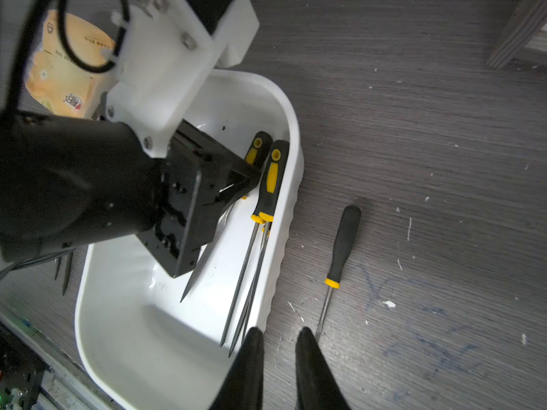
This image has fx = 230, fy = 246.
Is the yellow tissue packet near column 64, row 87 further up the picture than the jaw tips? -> yes
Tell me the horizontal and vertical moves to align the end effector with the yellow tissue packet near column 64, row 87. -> left 24.5 cm, then up 8.5 cm
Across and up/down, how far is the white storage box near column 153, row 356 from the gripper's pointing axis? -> left 12.3 cm, then down 12.6 cm
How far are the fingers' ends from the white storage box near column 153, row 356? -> 19.0 cm
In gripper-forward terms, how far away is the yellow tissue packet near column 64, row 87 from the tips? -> 21.8 cm
